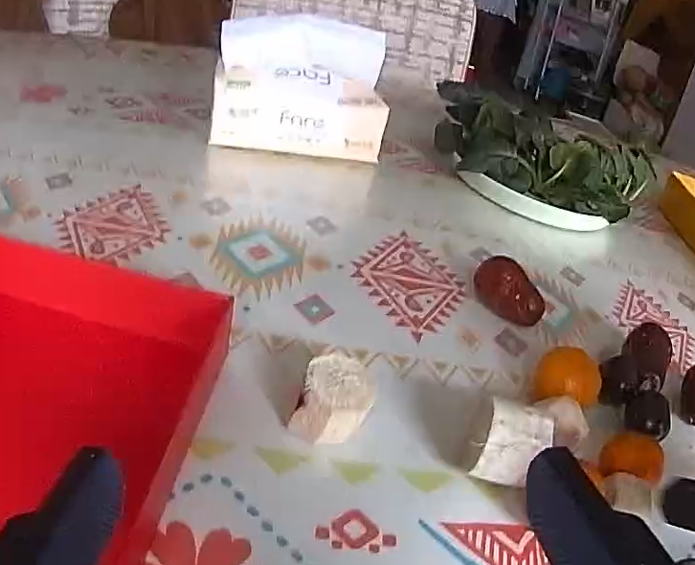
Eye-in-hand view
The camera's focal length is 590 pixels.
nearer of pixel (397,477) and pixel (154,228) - Pixel (397,477).
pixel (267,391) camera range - 10 inches.
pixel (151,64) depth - 24 inches.
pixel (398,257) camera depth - 15 inches.
